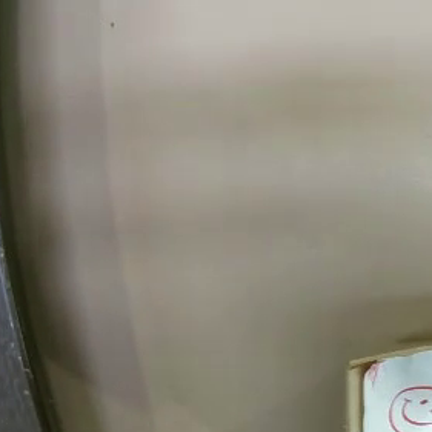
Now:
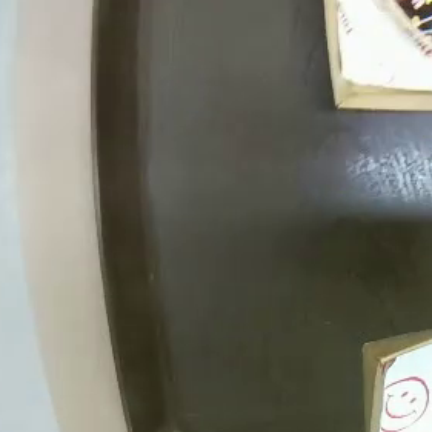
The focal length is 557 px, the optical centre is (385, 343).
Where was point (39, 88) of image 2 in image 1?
out of view
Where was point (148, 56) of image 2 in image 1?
out of view
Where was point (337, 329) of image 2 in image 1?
out of view
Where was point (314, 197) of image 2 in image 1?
out of view
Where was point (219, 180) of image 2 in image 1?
out of view
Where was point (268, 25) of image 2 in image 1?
out of view
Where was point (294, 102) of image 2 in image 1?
out of view
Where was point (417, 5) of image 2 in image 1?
out of view
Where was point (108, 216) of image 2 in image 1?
out of view
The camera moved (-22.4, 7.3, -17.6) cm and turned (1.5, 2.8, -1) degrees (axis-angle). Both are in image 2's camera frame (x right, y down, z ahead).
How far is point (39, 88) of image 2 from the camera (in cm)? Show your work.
Match in image 1: out of view, so can't triangulate
Depth ≈ 26.2 cm
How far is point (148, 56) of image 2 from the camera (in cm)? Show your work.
Match in image 1: out of view, so can't triangulate
Depth ≈ 26.5 cm
